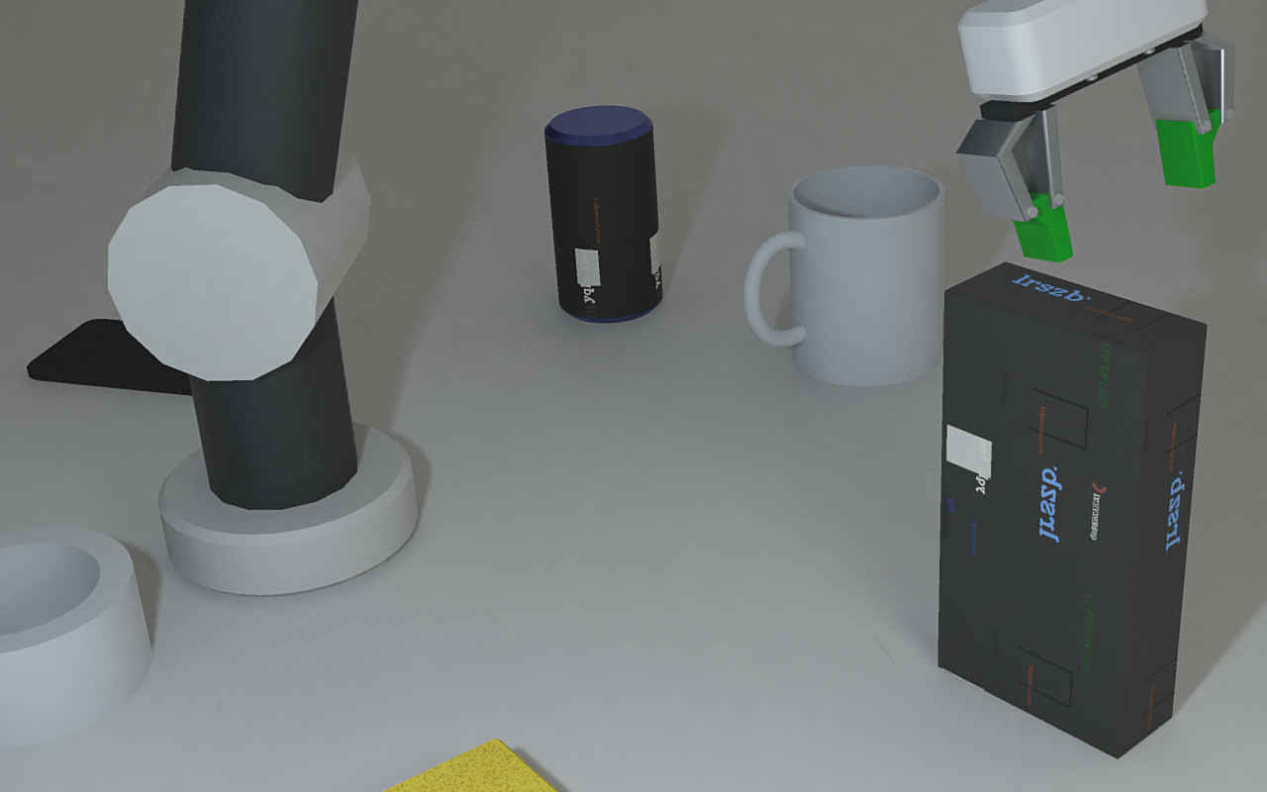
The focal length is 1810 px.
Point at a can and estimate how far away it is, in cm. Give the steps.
Position in the image: (604, 213)
Opposite edges: (597, 106), (611, 322)
Size in pixels = sqrt((611 - 597)**2 + (322 - 106)**2) = 216 px
Actual size ~ 13.2 cm
Distance from the camera = focal length * actual size / size in pixels = 1810 * 13.2 / 216 = 110.6 cm
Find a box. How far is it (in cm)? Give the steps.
Position in the image: (1066, 500)
Opposite edges: (1039, 718), (1078, 284)
Size in pixels = sqrt((1078 - 1039)**2 + (718 - 284)**2) = 436 px
Actual size ~ 18.2 cm
Distance from the camera = focal length * actual size / size in pixels = 1810 * 18.2 / 436 = 75.6 cm
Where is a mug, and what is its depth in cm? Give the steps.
Position in the image: (859, 275)
Opposite edges: (841, 384), (845, 166)
Size in pixels = sqrt((845 - 841)**2 + (384 - 166)**2) = 218 px
Actual size ~ 13.1 cm
Distance from the camera = focal length * actual size / size in pixels = 1810 * 13.1 / 218 = 108.8 cm
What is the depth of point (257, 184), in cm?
79.4
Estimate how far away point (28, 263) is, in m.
1.28
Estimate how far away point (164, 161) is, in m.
1.46
